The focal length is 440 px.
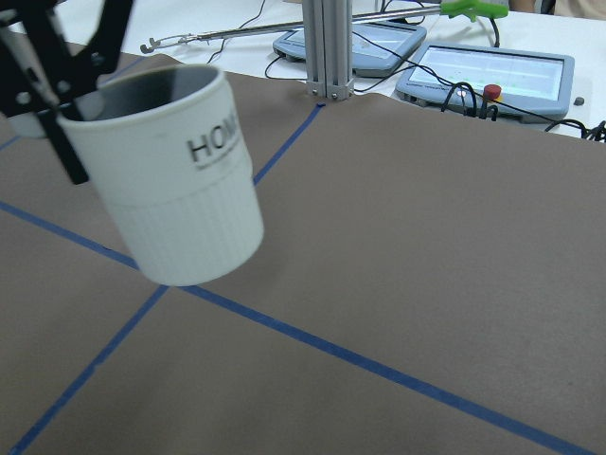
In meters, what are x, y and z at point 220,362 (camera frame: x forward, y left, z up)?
(0.374, 0.072, -0.117)

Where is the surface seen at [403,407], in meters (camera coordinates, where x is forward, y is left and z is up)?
(0.336, -0.077, -0.139)

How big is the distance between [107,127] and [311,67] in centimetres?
48.6

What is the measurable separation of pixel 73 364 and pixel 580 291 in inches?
18.01

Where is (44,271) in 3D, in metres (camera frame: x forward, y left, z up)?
(0.464, 0.275, -0.048)

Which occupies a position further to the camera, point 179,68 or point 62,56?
point 179,68

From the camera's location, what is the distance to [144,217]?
22.8 centimetres

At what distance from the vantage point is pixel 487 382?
1.132ft

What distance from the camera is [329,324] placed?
1.288ft

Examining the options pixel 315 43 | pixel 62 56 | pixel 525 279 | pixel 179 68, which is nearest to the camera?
pixel 62 56

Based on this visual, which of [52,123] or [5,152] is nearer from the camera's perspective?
[52,123]

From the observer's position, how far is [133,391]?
1.187ft

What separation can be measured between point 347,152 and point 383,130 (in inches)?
2.69

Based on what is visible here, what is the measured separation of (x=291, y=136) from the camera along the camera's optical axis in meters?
0.606

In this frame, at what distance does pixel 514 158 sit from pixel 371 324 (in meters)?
0.297

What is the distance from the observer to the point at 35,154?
62.5cm

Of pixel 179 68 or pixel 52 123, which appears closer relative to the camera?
pixel 52 123

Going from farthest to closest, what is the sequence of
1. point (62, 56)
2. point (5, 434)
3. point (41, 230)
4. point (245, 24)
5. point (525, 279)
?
point (245, 24) > point (41, 230) > point (525, 279) > point (5, 434) > point (62, 56)

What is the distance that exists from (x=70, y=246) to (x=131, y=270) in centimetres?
8.8

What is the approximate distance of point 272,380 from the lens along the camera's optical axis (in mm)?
360

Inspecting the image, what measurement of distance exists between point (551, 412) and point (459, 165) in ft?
0.978

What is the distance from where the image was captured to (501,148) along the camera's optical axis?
0.551 metres

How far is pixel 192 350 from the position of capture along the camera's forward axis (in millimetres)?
384
